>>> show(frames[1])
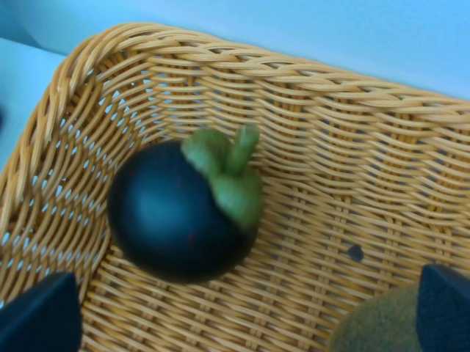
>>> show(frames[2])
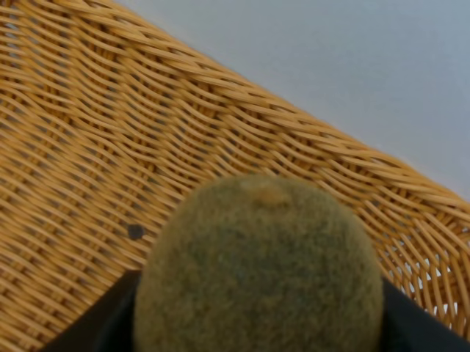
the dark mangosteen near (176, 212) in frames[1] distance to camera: 16.7 cm
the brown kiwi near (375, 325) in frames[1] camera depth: 15.4 cm
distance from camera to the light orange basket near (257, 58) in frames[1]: 18.6 cm
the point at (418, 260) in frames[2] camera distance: 19.7 cm
